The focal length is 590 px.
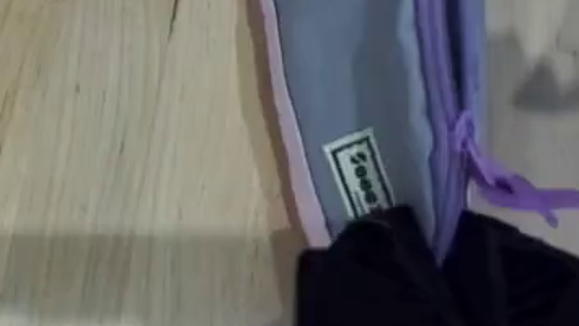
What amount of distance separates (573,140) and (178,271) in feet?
0.694

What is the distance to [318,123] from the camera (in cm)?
20.4

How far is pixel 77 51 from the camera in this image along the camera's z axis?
0.841 feet

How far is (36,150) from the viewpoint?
242mm

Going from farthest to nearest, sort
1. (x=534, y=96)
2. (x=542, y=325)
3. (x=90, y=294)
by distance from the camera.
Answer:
(x=534, y=96) → (x=90, y=294) → (x=542, y=325)

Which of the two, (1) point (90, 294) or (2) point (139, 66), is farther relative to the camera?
(2) point (139, 66)

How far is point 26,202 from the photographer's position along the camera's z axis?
237 mm

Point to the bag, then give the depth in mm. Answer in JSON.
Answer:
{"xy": [361, 61], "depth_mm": 193}

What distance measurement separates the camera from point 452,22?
182 mm

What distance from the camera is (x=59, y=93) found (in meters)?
0.250

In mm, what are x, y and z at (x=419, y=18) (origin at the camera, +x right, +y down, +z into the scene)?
(40, -44, 182)

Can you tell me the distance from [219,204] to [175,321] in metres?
0.052

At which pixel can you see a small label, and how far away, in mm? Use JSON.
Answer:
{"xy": [361, 175], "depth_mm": 194}

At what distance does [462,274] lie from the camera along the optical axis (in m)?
0.164

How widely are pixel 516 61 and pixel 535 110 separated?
1.09 inches

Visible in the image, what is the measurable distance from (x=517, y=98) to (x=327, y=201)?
154 millimetres

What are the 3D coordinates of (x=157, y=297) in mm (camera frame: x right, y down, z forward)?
(-54, 55, 240)

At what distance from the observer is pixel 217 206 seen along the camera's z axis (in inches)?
10.04

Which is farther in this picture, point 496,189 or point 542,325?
point 496,189
